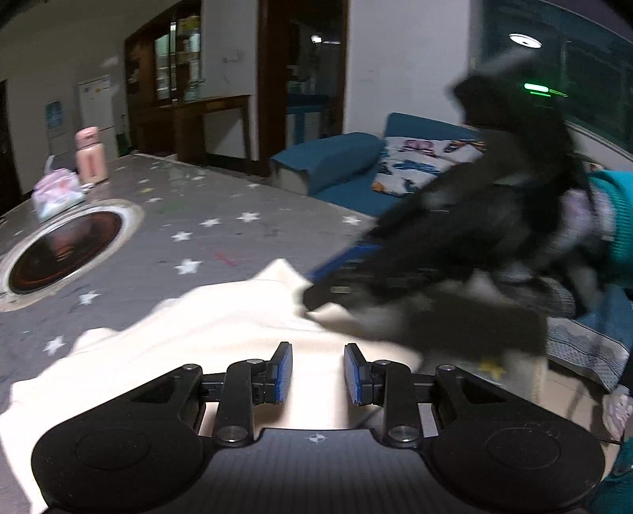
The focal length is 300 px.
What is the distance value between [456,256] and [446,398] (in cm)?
7.9

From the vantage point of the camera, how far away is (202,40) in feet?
6.634

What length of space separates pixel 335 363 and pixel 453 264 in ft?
0.286

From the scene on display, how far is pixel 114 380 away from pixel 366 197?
1.220 meters

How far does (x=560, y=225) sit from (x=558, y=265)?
0.024 m

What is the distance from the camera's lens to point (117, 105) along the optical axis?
3.061 metres

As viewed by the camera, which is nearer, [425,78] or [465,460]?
[465,460]

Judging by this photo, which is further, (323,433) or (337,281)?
(337,281)

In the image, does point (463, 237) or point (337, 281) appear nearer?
point (463, 237)

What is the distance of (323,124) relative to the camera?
3159mm

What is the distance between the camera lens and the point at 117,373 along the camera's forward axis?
0.155 meters

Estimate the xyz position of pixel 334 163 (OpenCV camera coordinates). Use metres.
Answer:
(0.070, -0.510, 1.240)

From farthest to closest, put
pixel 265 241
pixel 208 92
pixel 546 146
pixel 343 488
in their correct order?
1. pixel 208 92
2. pixel 265 241
3. pixel 546 146
4. pixel 343 488

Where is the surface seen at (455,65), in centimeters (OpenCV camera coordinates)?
(78.3, -122.0, 121.6)

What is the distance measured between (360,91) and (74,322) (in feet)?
6.409

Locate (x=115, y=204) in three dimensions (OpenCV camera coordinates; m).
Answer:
(-0.381, -0.138, 0.443)

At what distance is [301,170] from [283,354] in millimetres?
1128

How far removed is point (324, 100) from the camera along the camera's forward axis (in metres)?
3.000

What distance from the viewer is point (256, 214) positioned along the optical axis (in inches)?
15.24

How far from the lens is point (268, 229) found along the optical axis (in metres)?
0.352

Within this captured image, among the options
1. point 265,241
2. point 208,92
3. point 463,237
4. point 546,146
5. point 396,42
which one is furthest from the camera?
point 208,92

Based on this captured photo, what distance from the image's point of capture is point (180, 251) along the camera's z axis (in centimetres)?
31.1

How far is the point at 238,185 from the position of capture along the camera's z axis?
0.483 m
